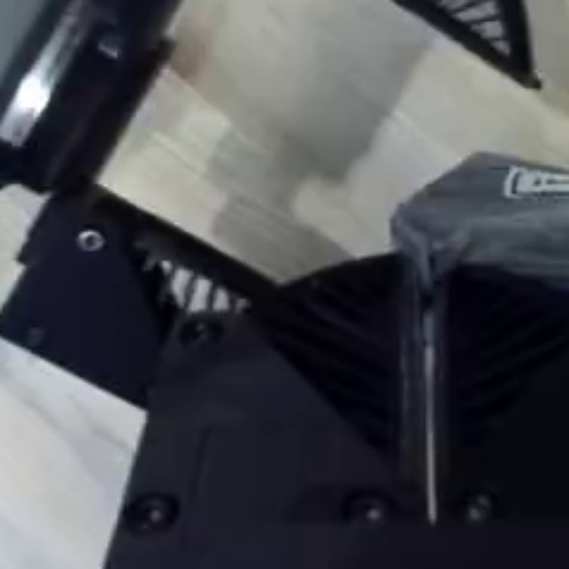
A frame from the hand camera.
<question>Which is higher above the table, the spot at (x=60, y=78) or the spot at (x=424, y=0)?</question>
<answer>It's the spot at (x=60, y=78).</answer>
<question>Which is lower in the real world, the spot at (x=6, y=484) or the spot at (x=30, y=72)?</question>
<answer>The spot at (x=6, y=484) is lower.</answer>
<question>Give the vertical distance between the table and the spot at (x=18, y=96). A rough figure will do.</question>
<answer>It's 159 millimeters up.</answer>
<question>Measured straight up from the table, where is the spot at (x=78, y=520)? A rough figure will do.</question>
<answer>It's 0 millimeters up.</answer>
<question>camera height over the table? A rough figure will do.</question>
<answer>The camera is at 337 millimeters.</answer>
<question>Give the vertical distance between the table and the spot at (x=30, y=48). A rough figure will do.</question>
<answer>It's 162 millimeters up.</answer>
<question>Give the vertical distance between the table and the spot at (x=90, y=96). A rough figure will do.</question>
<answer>Its height is 146 millimeters.</answer>
